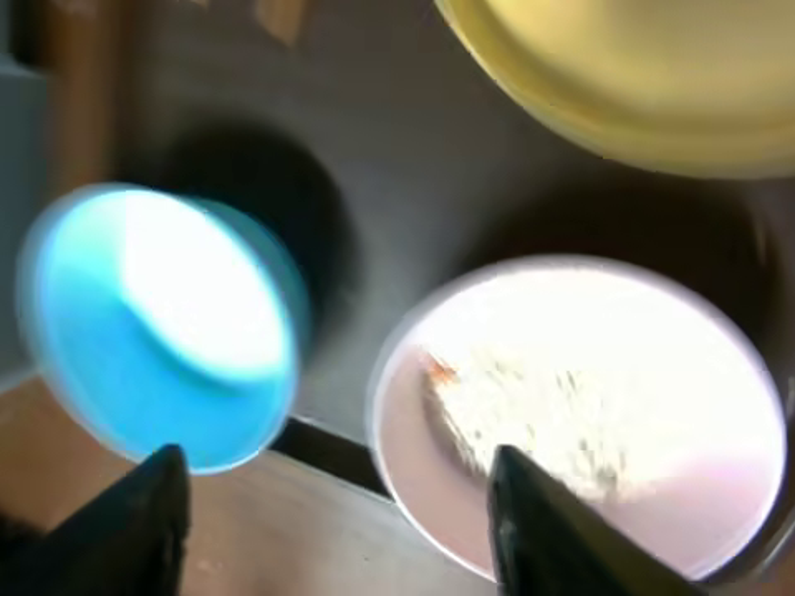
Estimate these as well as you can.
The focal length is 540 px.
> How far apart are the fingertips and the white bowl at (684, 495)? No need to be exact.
0.15 m
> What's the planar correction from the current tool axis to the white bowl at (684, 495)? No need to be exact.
0.12 m to the right, 0.06 m down
